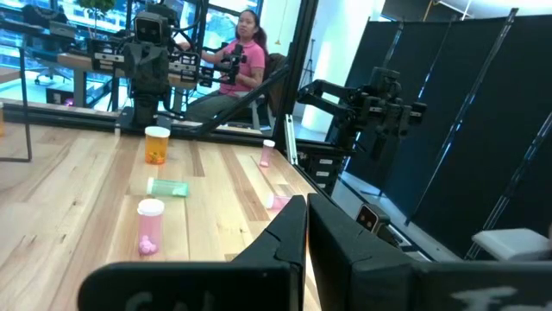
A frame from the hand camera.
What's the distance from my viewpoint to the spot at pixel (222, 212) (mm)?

448mm

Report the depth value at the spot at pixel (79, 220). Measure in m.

0.354m

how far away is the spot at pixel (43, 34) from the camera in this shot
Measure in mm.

3246mm

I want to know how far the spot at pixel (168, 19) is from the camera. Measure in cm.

58.5cm

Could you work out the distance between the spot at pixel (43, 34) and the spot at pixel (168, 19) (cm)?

385.0cm

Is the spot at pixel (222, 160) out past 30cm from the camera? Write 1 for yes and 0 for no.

1

